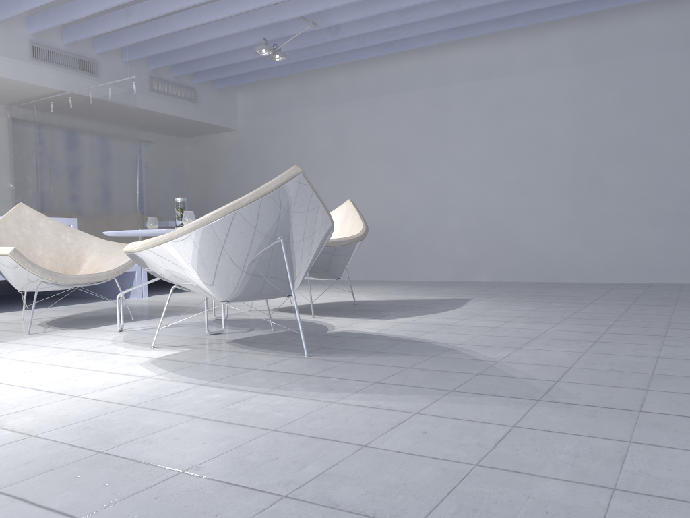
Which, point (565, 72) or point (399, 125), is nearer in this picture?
point (565, 72)

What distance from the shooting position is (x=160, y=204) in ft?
26.7

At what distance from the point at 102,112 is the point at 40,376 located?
13.1ft

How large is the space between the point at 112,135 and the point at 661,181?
5055 millimetres

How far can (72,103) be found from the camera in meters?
5.77

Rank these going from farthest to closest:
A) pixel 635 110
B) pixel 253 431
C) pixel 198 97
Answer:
1. pixel 198 97
2. pixel 635 110
3. pixel 253 431

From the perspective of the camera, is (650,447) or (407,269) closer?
(650,447)

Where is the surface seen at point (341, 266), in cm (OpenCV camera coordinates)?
(-2, 5, 384)

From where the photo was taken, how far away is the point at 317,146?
7.39 m

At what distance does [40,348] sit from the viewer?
8.97 feet

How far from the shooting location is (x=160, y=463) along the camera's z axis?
123cm

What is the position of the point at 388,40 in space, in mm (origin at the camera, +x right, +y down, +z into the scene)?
(435, -2180, 5975)

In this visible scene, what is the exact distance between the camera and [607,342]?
2.50 meters

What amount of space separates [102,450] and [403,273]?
5672 millimetres

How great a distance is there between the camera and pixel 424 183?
6.69 meters

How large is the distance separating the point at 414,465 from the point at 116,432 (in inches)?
29.1

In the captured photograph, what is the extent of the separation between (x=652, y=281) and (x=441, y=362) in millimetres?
4214

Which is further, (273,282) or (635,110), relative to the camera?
(635,110)

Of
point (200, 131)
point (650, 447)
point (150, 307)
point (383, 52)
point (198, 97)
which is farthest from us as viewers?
point (200, 131)

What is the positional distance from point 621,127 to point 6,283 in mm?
6420

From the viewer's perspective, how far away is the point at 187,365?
7.35ft

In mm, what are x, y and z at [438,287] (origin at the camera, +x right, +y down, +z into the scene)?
(893, 272, 5678)

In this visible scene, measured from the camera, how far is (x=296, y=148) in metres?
7.56
